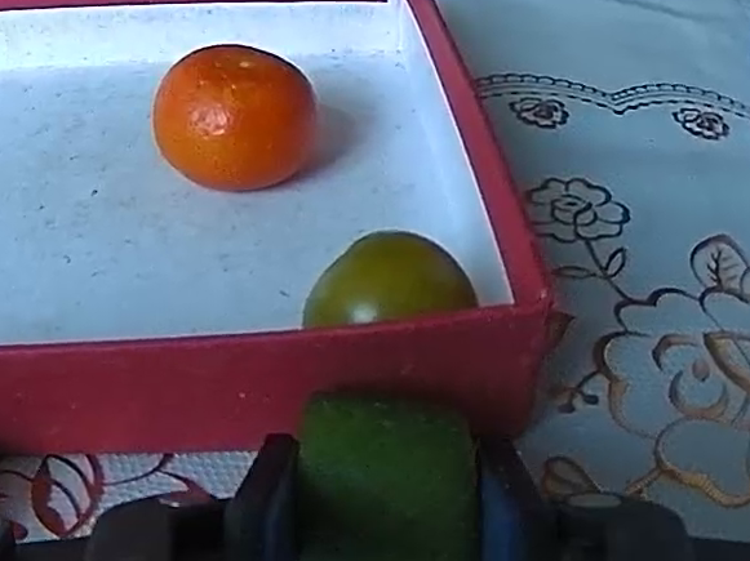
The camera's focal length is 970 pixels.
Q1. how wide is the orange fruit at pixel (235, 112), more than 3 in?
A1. nope

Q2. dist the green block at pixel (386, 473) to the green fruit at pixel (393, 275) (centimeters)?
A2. about 5.9 cm

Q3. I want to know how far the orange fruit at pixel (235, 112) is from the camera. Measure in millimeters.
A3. about 241 mm

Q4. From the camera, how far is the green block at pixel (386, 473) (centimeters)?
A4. about 12.8 cm

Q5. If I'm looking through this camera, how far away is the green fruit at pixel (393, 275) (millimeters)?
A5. about 181 mm

